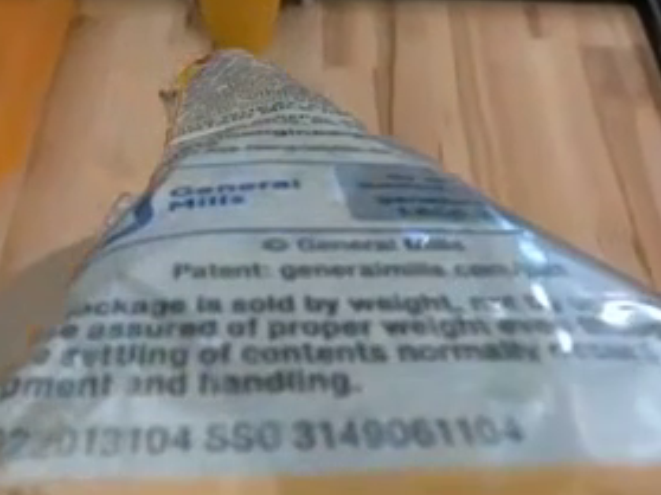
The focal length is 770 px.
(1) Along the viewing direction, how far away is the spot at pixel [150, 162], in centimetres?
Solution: 59.3
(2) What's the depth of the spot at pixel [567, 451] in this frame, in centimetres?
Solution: 5.4
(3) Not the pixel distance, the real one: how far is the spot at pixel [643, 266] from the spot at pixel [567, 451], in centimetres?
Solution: 56.2
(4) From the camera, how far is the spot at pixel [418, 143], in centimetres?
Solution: 63.0
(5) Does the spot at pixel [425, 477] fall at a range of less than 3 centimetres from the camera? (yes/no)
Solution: no
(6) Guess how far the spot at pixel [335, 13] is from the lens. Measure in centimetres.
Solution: 72.3
